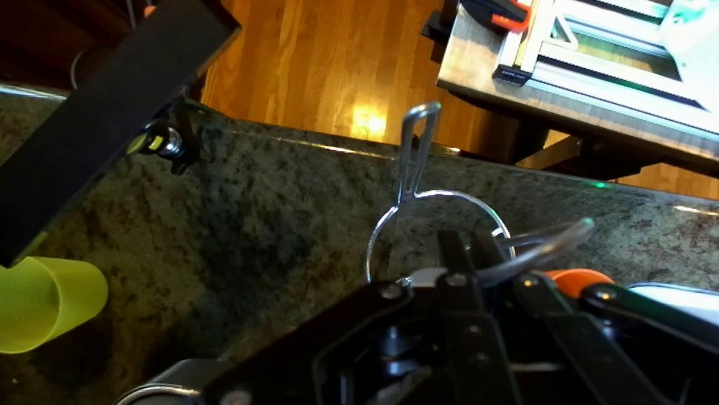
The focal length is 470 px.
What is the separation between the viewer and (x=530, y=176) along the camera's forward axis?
1.464ft

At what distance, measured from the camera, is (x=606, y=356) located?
87mm

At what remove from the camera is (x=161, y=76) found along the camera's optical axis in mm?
237

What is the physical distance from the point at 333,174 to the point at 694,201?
35.0 cm

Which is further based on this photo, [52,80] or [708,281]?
[52,80]

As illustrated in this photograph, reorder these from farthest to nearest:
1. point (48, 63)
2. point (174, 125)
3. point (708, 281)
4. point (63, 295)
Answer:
point (48, 63)
point (708, 281)
point (63, 295)
point (174, 125)

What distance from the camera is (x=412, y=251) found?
0.446 metres

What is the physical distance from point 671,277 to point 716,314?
0.057 m

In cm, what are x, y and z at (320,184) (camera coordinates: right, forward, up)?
(-3.8, 45.4, 1.7)

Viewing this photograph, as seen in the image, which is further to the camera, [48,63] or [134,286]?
[48,63]

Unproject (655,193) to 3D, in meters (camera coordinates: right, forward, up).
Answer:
(0.285, 0.440, 0.009)

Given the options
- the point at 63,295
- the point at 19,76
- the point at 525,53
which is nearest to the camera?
the point at 63,295

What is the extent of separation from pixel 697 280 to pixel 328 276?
35.2 centimetres

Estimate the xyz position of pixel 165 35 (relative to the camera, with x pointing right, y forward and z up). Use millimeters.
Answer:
(-95, 235, 82)

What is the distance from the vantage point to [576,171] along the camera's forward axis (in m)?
0.807

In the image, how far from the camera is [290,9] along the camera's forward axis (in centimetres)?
141.8

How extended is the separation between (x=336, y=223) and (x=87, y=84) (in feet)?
0.845

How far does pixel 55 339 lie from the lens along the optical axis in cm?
45.6

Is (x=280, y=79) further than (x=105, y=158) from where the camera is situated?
Yes

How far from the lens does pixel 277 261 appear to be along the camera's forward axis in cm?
45.1

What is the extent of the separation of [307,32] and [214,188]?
3.516 feet

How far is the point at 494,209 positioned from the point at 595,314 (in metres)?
0.341

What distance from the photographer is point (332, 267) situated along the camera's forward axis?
0.448 m
